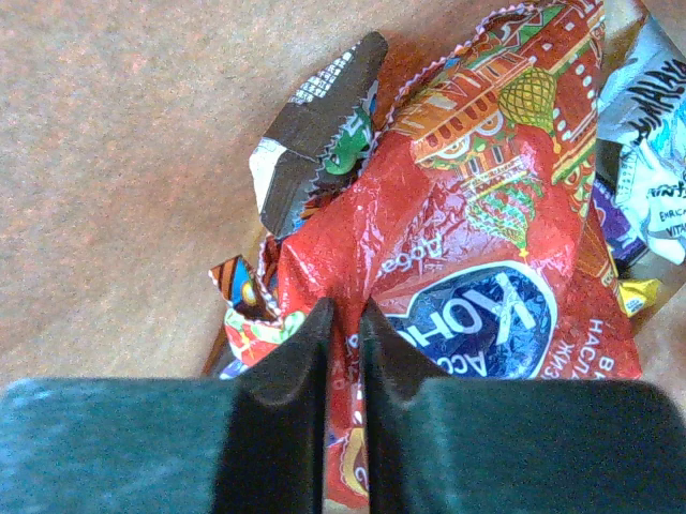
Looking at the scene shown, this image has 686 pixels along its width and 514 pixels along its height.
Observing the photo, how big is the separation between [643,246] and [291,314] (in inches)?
7.45

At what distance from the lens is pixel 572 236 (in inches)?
6.80

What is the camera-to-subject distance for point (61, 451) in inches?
1.23

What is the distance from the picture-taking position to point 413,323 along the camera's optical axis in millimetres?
153

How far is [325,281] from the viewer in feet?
0.468

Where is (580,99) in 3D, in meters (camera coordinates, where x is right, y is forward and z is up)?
(0.096, 0.174, 0.068)

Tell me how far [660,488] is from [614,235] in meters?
0.226

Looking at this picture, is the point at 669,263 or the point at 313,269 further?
the point at 669,263

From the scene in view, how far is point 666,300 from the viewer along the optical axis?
0.720 ft

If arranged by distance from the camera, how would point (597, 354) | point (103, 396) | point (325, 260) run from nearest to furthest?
1. point (103, 396)
2. point (325, 260)
3. point (597, 354)

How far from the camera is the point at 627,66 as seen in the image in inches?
8.61

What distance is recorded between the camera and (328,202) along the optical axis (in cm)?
15.8

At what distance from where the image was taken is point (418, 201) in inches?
6.02

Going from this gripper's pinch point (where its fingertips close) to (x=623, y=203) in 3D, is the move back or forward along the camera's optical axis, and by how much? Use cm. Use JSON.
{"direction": "forward", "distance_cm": 6.4}

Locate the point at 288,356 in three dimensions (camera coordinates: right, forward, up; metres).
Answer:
(-0.014, 0.093, -0.021)

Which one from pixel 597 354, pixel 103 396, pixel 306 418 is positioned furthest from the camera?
pixel 597 354

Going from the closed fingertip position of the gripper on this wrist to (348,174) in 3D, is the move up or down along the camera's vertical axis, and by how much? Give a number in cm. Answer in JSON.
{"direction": "up", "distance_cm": 5.0}

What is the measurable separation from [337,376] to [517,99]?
12.7 cm

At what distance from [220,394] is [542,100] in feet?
0.582

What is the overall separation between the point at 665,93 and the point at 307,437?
24.5 cm

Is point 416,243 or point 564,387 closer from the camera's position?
point 564,387

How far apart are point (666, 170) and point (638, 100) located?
4.0 centimetres

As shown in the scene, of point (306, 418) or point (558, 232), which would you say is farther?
point (558, 232)

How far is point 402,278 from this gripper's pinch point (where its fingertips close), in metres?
0.022

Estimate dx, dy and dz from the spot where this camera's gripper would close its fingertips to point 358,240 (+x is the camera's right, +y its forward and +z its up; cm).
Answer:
(0.4, -0.7, 2.3)

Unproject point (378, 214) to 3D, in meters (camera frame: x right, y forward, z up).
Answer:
(0.010, 0.146, 0.017)

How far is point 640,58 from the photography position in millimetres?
217
